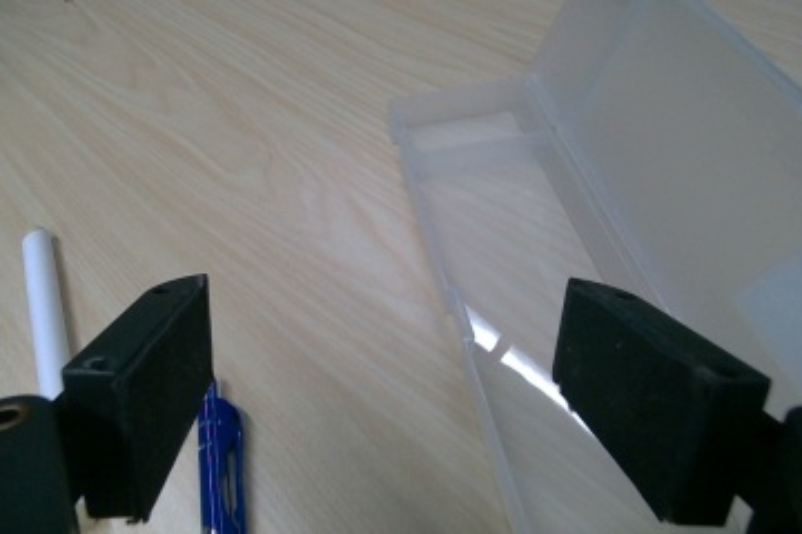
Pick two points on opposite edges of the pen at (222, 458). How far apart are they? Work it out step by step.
Real span ~ 1.5 cm
Endpoints: (199, 459), (241, 458)
Span in the image = sqrt((241 - 199)**2 + (459 - 458)**2) = 42 px
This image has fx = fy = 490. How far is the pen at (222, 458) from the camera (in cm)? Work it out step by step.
Depth = focal length * real span / span in the image = 490 * 1.5 / 42 = 17.5 cm
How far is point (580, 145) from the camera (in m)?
0.228
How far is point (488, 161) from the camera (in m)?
0.245
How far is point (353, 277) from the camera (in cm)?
21.6
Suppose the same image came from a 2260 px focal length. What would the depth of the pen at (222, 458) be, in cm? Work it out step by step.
Depth = focal length * real span / span in the image = 2260 * 1.5 / 42 = 80.7 cm
